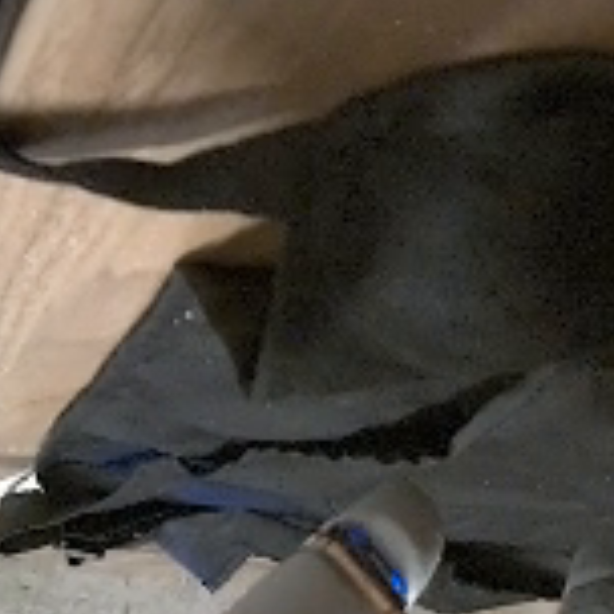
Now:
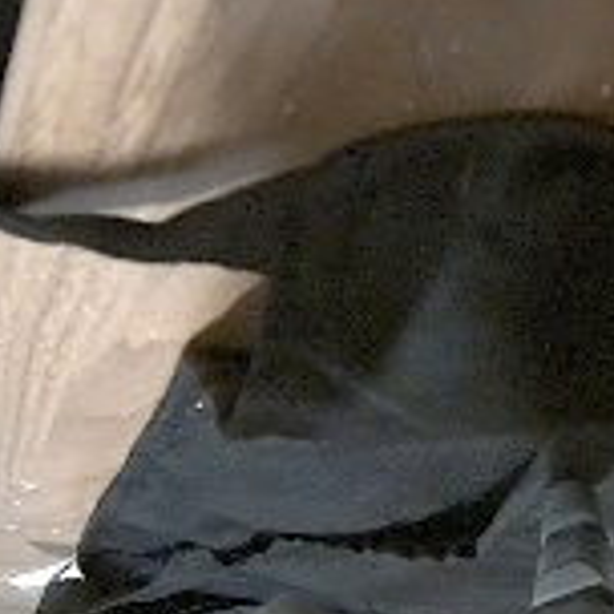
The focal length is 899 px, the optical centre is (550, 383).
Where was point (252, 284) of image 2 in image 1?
[252, 224]
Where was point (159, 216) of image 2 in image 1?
[163, 158]
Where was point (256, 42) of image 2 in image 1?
[270, 11]
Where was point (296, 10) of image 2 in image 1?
out of view
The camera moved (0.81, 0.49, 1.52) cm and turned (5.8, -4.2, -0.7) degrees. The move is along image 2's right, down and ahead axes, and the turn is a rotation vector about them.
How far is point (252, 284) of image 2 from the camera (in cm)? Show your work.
In image 1: (252, 224)
Lens distortion: small, but non-square pixels can throw off triangulation
Depth by eye ~ 16.3 cm
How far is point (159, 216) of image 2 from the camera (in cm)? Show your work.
In image 1: (163, 158)
Lens distortion: small, but non-square pixels can throw off triangulation
Depth by eye ~ 14.5 cm
